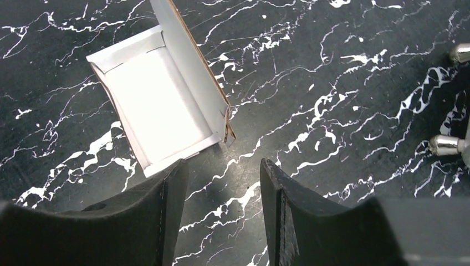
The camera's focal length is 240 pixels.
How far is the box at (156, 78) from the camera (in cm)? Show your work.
True span ≈ 13.8 cm
Endpoints: (135, 35), (194, 154)
Span in the image = √((194 - 135)² + (154 - 35)²) = 133 px
Depth = focal length · true span / span in the image = 240 · 13.8 / 133 = 24.9 cm
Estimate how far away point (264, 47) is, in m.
0.283
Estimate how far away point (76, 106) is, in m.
0.249
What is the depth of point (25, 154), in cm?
23.7
